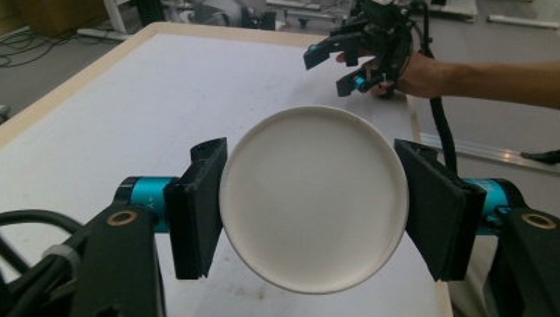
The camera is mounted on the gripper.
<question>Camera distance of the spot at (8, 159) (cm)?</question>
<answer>35.5 cm</answer>
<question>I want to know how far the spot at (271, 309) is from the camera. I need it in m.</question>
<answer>0.235 m</answer>
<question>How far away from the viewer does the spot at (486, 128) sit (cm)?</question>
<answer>135.6 cm</answer>
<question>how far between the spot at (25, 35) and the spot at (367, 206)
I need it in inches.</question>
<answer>110.9 in</answer>
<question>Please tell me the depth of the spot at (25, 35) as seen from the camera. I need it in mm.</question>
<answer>2076 mm</answer>
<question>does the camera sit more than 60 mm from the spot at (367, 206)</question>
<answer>yes</answer>
